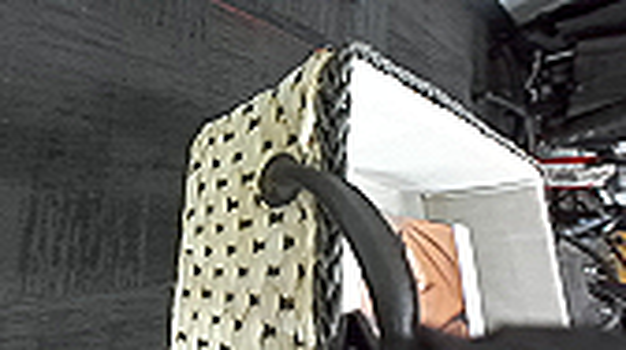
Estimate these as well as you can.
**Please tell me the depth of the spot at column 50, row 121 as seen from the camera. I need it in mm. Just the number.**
490

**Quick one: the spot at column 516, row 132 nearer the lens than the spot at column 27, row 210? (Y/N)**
N.

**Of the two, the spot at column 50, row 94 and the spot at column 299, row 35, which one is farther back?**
spot at column 299, row 35

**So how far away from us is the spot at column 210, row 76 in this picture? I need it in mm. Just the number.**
660

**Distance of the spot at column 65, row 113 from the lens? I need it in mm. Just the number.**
501

